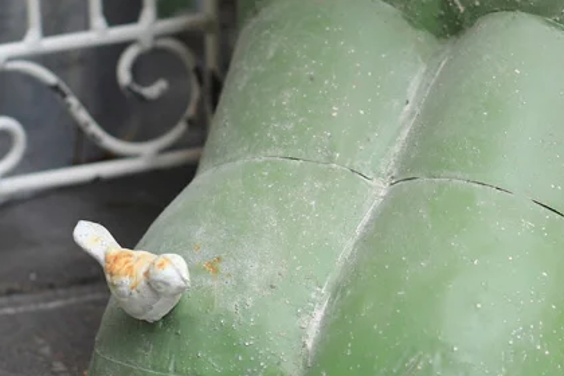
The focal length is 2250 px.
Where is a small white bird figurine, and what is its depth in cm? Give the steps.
Pixel: (136, 273)
Edge pixels: (75, 230), (177, 302)
Span in the image = sqrt((177 - 75)^2 + (302 - 230)^2) = 125 px
True span: about 4.0 cm
Depth = focal length * true span / span in the image = 2250 * 4.0 / 125 = 72.0 cm
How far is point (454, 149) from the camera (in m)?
0.753
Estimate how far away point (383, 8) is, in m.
0.799
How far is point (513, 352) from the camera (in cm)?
70.6
